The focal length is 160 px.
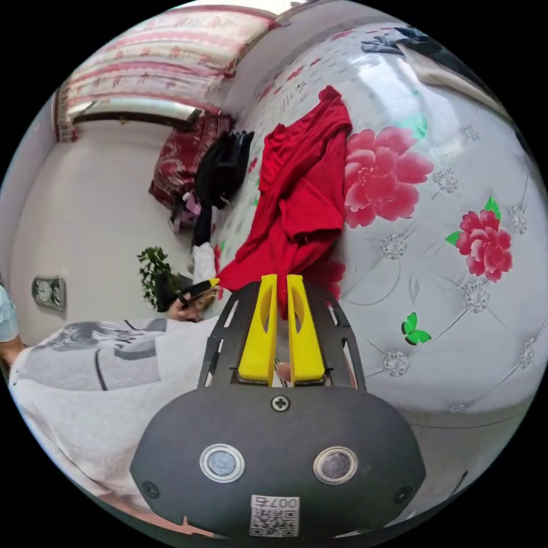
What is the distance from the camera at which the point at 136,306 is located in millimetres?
1163

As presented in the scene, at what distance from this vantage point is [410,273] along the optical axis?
0.159 m

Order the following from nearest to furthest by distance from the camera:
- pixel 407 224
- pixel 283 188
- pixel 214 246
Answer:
pixel 407 224 < pixel 283 188 < pixel 214 246

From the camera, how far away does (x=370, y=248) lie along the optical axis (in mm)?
208

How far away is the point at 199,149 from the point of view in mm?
1069

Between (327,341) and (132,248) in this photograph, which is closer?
(327,341)

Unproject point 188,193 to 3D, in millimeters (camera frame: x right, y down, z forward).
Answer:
(-714, -698, 1094)

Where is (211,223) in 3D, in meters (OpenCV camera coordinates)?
(-0.458, -0.400, 1.062)

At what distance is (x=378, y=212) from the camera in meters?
0.196

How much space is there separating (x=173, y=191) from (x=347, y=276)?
160.2 cm

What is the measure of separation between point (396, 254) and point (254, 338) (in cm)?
20.8

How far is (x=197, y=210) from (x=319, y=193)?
1239 millimetres

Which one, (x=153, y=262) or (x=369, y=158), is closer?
(x=369, y=158)

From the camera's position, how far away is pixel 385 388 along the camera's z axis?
15.2cm

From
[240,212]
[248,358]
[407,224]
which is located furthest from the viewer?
[240,212]

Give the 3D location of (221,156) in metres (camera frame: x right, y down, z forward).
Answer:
(-0.229, -0.521, 0.541)

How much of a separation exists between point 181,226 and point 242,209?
106.2 cm

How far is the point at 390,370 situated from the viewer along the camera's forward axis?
0.506 ft

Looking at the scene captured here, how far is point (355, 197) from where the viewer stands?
8.97 inches

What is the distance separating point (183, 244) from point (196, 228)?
444 mm

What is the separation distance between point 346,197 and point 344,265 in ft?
0.393

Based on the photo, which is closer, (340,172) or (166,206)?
(340,172)

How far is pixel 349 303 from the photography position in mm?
227
